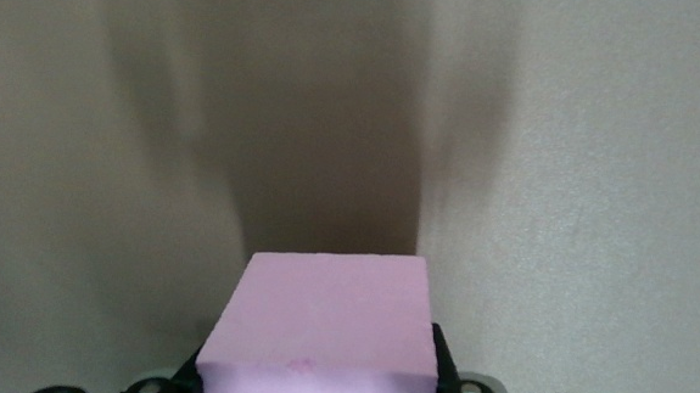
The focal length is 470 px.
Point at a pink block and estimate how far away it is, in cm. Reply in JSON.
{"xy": [315, 364], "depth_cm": 11.1}
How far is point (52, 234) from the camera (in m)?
0.215
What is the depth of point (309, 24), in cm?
16.1
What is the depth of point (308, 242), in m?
0.191
